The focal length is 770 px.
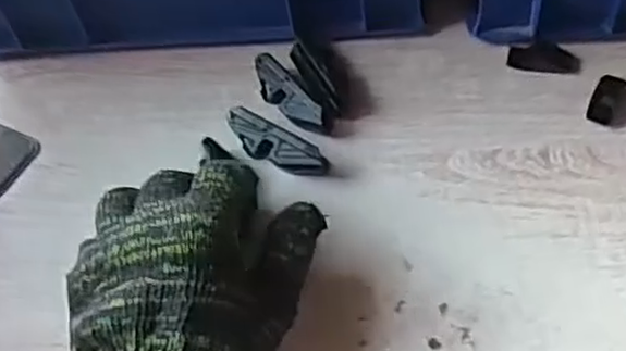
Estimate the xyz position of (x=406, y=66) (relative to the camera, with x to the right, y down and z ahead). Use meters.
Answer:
(0.063, -0.073, 0.515)

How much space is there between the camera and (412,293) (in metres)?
0.416

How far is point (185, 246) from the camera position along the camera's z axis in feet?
1.183

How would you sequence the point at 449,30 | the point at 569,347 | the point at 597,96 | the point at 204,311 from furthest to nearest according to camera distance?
1. the point at 449,30
2. the point at 597,96
3. the point at 569,347
4. the point at 204,311

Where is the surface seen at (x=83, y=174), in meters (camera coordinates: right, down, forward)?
(-0.146, -0.001, 0.494)

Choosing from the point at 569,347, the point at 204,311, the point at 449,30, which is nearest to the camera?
the point at 204,311

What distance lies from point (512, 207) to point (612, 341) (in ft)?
0.306

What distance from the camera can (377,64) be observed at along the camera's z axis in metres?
0.519

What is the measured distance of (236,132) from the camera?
0.482 metres

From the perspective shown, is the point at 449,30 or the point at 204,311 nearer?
the point at 204,311

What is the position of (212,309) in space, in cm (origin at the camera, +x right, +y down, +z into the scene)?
(-4.6, 6.1, 35.4)

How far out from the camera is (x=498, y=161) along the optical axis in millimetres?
462

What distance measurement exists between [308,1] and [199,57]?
0.089 metres

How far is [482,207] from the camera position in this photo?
17.45 inches

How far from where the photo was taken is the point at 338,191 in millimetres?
456

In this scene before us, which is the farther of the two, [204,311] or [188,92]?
[188,92]

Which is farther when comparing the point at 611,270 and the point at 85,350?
the point at 611,270

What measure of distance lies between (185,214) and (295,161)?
105 mm

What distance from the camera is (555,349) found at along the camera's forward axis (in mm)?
390

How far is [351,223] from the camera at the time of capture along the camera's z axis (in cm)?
44.2

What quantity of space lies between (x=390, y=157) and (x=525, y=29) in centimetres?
13.1

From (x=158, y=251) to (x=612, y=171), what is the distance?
0.874 feet

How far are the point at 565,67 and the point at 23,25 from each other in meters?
0.368
